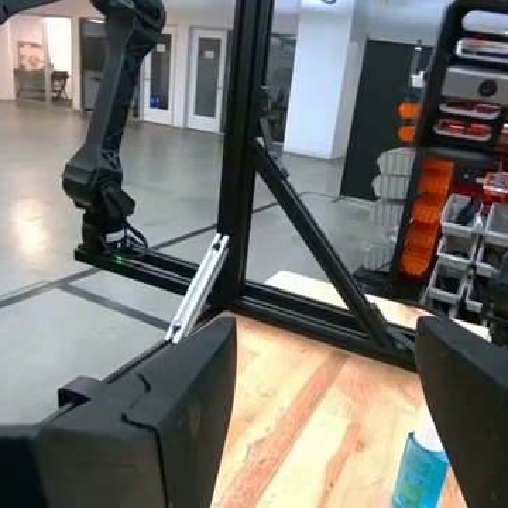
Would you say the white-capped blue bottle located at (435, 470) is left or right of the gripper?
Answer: right
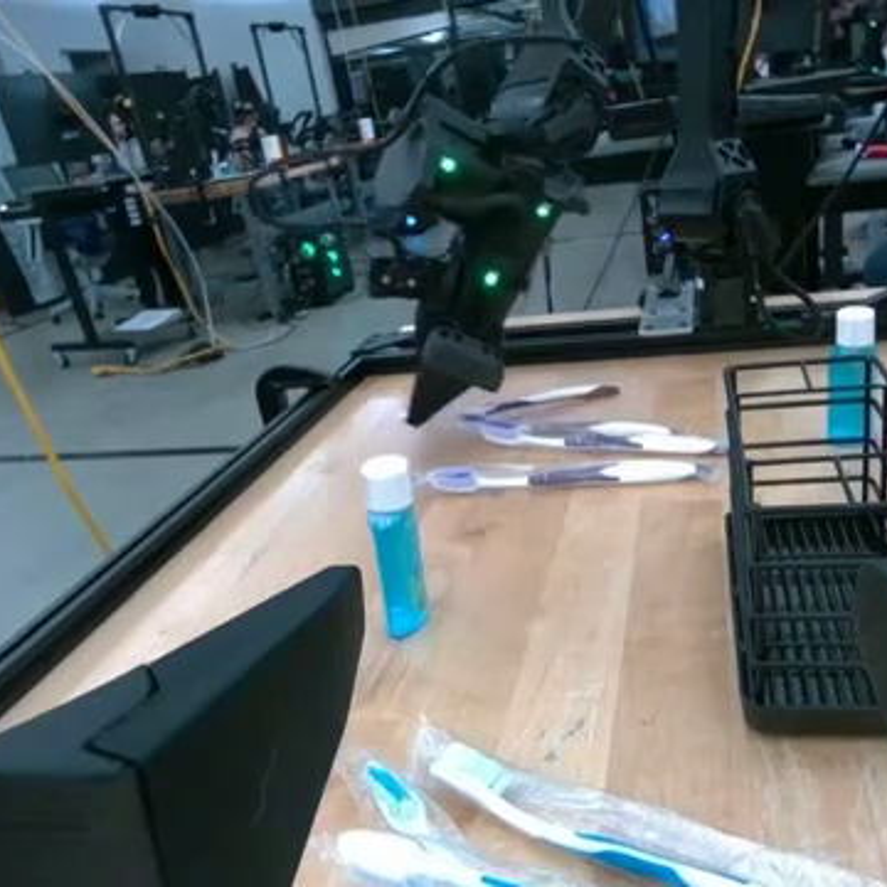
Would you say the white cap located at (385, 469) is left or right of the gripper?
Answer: left
